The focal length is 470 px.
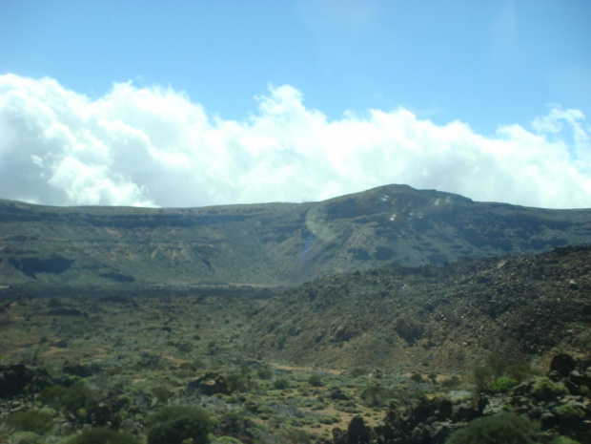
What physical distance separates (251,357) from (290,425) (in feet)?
81.7

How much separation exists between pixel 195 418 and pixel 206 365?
21892mm

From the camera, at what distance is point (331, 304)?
51.5 m

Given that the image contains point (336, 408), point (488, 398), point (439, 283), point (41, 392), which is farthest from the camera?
point (439, 283)

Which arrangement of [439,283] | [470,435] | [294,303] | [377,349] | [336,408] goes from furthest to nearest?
[294,303]
[439,283]
[377,349]
[336,408]
[470,435]

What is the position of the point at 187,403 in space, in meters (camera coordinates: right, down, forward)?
(-5.01, 8.39, 21.64)

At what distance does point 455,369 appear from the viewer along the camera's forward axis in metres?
31.3

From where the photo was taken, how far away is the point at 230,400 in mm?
23703

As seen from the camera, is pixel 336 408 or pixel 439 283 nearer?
pixel 336 408

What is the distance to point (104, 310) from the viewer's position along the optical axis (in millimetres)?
70438

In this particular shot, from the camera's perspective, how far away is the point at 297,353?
43500 millimetres

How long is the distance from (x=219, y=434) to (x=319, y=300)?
124 feet

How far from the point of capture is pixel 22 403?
18.7 meters

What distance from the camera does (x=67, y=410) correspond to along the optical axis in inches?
706

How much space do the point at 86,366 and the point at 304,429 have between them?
60.1 feet

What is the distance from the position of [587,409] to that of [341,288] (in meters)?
42.7

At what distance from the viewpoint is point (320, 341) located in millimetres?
44094

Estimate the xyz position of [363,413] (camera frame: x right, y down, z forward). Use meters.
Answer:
(3.24, 9.11, 22.22)

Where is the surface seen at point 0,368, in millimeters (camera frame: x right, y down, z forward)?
(-12627, 6242, 20000)

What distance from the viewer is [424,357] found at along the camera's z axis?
3453 centimetres

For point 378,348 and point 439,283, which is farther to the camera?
point 439,283

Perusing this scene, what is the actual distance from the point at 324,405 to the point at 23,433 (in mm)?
14217

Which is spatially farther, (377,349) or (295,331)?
(295,331)
